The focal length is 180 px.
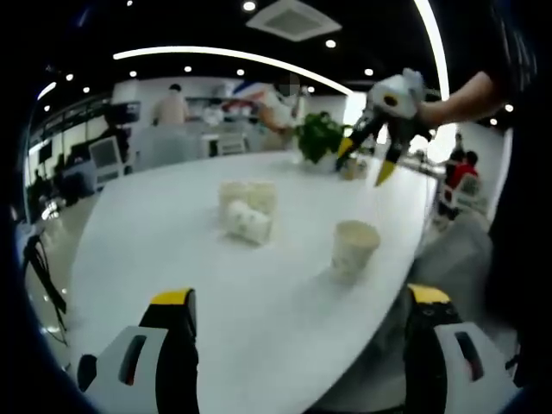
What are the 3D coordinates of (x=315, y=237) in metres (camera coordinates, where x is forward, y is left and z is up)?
(0.409, -0.050, -0.059)

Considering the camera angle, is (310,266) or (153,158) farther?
(153,158)

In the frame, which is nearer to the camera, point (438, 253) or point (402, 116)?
point (402, 116)

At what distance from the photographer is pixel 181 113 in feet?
6.033

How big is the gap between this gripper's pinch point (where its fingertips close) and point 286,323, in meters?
0.135

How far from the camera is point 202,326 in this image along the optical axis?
7.37 inches

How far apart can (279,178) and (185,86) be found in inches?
196.72

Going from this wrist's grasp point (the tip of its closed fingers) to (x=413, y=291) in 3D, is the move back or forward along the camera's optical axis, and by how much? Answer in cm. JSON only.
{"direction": "back", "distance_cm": 4.7}

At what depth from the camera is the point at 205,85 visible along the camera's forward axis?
3768 millimetres

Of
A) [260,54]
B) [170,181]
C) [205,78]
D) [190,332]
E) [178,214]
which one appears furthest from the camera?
[205,78]

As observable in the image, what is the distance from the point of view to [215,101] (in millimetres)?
4124

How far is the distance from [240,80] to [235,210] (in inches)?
225.97

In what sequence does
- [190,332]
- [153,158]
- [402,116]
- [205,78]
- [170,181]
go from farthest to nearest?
1. [205,78]
2. [153,158]
3. [170,181]
4. [402,116]
5. [190,332]

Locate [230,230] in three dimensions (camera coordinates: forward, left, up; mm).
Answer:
(368, 130, -40)

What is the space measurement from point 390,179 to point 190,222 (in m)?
1.109

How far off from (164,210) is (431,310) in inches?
22.90

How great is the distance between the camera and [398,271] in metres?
0.318

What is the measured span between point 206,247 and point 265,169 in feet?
2.128

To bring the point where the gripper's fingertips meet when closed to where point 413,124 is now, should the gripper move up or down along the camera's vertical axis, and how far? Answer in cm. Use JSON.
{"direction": "up", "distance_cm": 19.7}

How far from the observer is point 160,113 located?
5.366 ft

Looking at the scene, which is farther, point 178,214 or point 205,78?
point 205,78

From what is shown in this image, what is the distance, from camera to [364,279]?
29.8cm

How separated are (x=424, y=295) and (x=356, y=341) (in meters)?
0.177

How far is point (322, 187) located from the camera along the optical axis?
2.381 ft

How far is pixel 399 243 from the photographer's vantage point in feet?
1.340

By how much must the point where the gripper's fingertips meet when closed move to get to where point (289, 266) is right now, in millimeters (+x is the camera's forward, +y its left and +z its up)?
(196, 4, -47)

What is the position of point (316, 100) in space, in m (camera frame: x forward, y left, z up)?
(5.542, -0.805, 3.871)
